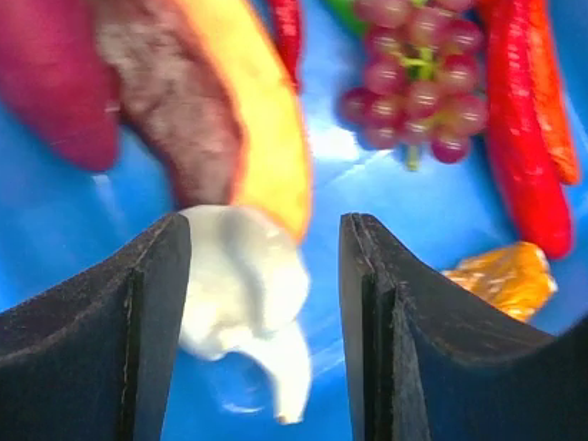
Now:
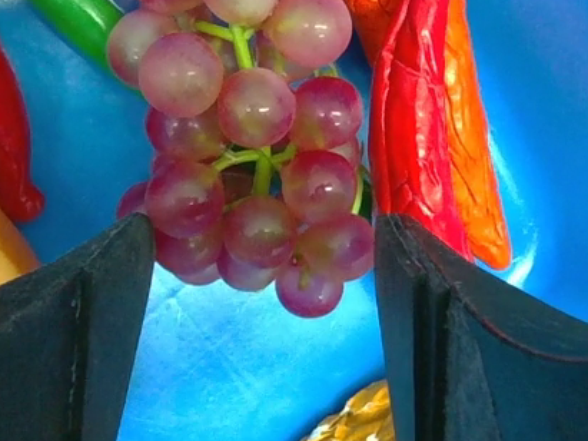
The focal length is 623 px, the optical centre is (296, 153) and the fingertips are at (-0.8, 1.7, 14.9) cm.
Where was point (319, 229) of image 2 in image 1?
[456, 98]
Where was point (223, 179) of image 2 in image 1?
[407, 67]
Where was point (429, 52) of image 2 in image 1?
[521, 16]
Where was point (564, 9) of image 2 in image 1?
out of view
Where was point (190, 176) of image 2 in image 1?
[388, 61]
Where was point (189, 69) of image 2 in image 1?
[393, 3]
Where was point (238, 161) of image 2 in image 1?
[412, 63]
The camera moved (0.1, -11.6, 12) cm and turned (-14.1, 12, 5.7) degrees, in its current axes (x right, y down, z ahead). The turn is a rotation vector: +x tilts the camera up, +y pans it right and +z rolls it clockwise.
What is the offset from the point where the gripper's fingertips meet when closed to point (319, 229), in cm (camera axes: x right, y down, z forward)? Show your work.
Match in image 1: (456, 98)
Lens distortion: small
Without the rotation = (456, 98) rotated by (14.1, -12, -5.7) degrees = (313, -69)
Shift in y = -69 - 229 = -298 px
Pixels from centre = -69 - 153 = -222 px
Depth = (focal length * move down - pixels from centre * move ahead) / shift = (623 * (-11.6) - (-222) * 12) / (-298) = (-7226.8 - (-2664)) / (-298) = -4562.8 / (-298) = 15.3 cm
Right of the camera = (x - centre x) * depth / focal length = (319 - 296) * 15.3 / 623 = 0.6 cm
Down from the camera = (y - centre y) * depth / focal length = (229 - 153) * 15.3 / 623 = 1.9 cm
Offset = (right, down, depth) - fingertips = (0.6, 1.9, 15.3) - (-0.8, 1.7, 14.9) = (1.4, 0.2, 0.4) cm
Between the fingers? yes
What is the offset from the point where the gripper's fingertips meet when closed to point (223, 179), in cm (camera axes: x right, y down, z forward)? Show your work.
Match in image 1: (407, 67)
Lens distortion: small
Without the rotation = (407, 67) rotated by (14.1, -12, -5.7) degrees = (260, -101)
Shift in y = -101 - 179 = -280 px
Pixels from centre = -101 - 153 = -254 px
Depth = (focal length * move down - pixels from centre * move ahead) / shift = (623 * (-11.6) - (-254) * 12) / (-280) = (-7226.8 - (-3048)) / (-280) = -4178.8 / (-280) = 14.9 cm
Right of the camera = (x - centre x) * depth / focal length = (223 - 296) * 14.9 / 623 = -1.7 cm
Down from the camera = (y - centre y) * depth / focal length = (179 - 153) * 14.9 / 623 = 0.6 cm
Offset = (right, down, depth) - fingertips = (-1.7, 0.6, 14.9) - (-0.8, 1.7, 14.9) = (-0.9, -1.1, 0.0) cm
Between the fingers? maybe
